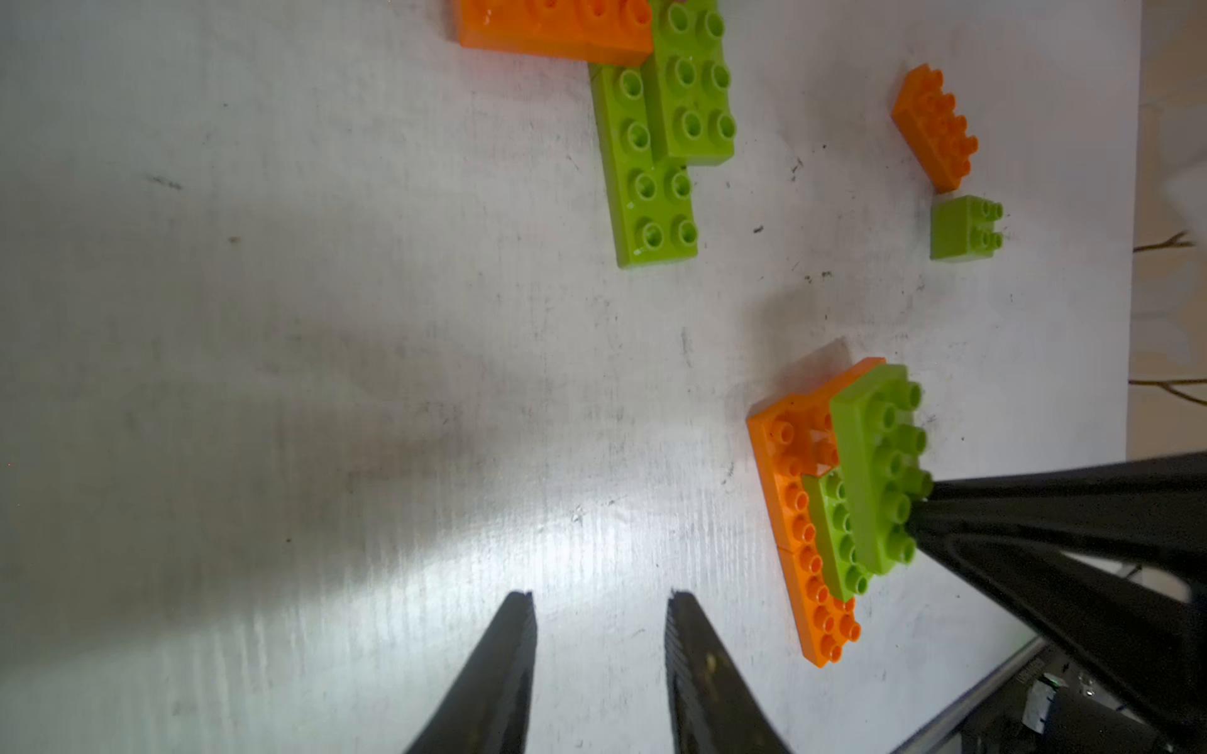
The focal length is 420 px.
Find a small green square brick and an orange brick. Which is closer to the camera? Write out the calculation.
Small green square brick: pixel (965, 239), depth ≈ 24.0 cm
Orange brick: pixel (580, 29), depth ≈ 12.8 cm
Compare the depths: 12.8 < 24.0
Closer: orange brick
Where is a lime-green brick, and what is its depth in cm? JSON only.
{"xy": [685, 71], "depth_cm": 14.6}
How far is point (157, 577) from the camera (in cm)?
10.5
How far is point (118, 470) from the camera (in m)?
0.10
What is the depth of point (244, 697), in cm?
11.4
